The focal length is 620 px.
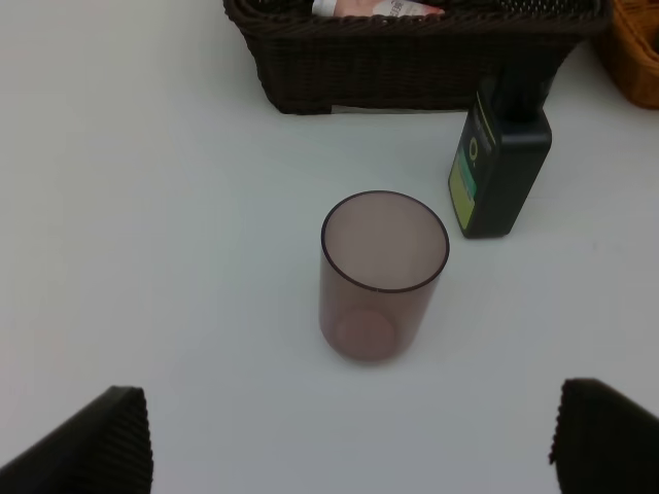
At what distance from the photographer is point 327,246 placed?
348mm

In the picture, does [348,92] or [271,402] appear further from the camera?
[348,92]

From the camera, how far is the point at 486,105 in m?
0.411

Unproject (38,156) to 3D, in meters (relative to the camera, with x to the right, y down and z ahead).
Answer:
(-0.236, -0.074, 0.504)

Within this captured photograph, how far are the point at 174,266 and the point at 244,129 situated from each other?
15.7 cm

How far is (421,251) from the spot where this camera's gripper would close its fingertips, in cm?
24.6

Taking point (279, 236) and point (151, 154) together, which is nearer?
point (279, 236)

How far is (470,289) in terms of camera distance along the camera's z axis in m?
0.447

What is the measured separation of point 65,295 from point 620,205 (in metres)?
0.427

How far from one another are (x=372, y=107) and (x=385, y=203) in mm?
221

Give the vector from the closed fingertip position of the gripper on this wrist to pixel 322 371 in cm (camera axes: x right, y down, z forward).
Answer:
(-1.1, 4.7, 27.5)

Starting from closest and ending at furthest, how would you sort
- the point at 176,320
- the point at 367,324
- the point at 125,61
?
the point at 367,324 < the point at 176,320 < the point at 125,61

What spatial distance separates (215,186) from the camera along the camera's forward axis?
496 millimetres

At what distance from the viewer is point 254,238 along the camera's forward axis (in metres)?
0.465

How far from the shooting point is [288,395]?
38.6 cm

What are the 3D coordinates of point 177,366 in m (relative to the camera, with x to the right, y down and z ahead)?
(-0.099, 0.074, 0.394)

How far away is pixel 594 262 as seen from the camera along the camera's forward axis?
471 mm

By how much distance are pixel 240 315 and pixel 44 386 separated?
124 mm

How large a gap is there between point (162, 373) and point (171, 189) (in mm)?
160

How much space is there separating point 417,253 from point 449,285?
0.298ft

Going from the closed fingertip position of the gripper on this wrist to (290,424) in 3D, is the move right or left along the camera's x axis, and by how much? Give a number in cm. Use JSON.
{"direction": "left", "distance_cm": 3.0}

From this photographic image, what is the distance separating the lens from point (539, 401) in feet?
1.295

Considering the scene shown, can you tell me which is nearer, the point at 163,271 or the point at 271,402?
the point at 271,402

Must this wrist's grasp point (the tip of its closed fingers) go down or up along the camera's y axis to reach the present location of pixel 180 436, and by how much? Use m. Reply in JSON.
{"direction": "down", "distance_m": 0.079}

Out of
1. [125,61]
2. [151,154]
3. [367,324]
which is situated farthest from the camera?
[125,61]

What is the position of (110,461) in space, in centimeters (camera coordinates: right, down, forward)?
(-3.7, 3.5, 10.3)

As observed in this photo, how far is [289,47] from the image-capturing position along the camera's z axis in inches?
18.98
